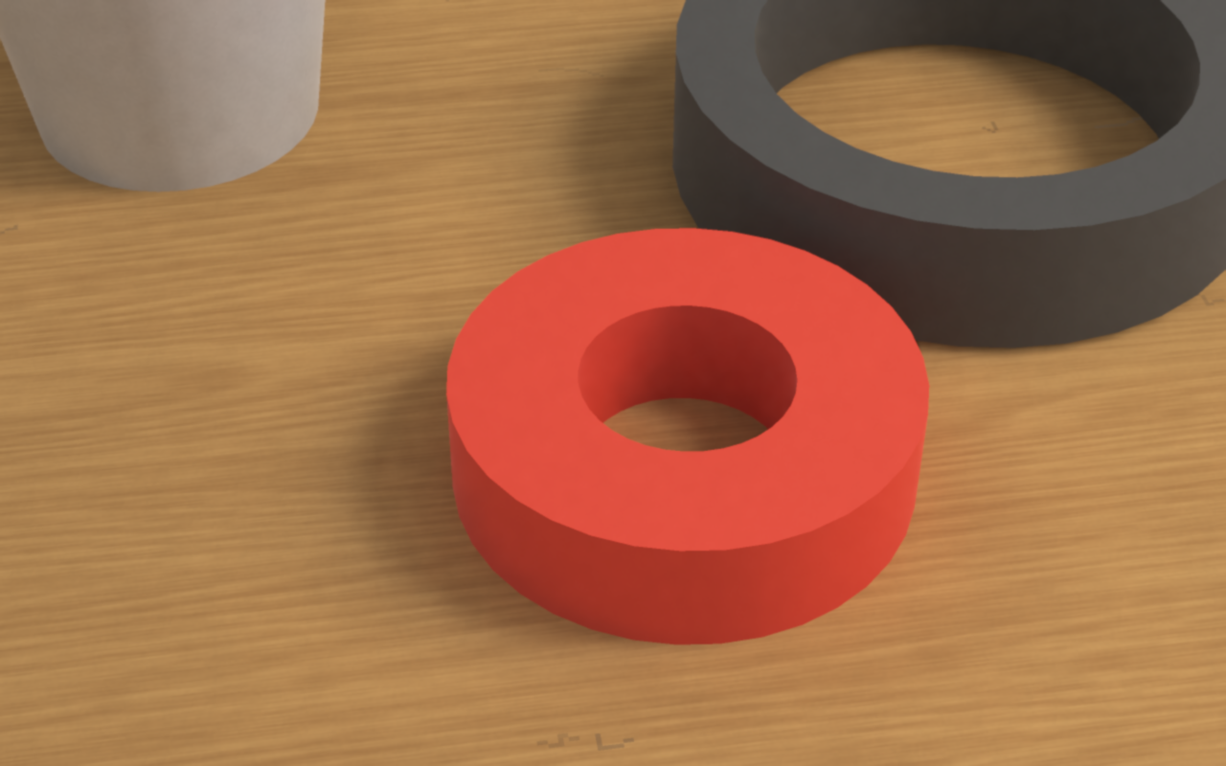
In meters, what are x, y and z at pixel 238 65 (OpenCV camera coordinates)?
(-0.063, -0.054, 0.351)

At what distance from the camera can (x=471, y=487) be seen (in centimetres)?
29.4

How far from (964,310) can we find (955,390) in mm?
13

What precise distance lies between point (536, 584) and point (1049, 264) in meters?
0.097

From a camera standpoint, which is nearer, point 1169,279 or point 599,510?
point 599,510

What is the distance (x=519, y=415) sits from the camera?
0.295m

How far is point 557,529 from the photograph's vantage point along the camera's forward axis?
0.920ft

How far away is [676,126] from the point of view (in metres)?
0.361

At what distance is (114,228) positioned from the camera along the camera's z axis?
358 millimetres

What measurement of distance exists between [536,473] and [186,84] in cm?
10.7

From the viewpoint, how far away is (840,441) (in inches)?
11.47

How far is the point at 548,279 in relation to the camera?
12.53 inches

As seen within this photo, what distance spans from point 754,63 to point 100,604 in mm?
142

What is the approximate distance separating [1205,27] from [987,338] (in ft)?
0.247

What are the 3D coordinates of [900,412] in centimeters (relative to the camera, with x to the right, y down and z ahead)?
(4.1, 0.4, 29.6)

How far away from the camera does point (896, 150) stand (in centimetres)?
37.6

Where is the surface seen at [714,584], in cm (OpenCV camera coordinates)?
(1.4, 2.7, 28.0)

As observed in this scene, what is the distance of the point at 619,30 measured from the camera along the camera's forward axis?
1.332ft

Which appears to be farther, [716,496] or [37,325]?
[37,325]

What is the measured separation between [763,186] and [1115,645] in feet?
0.306
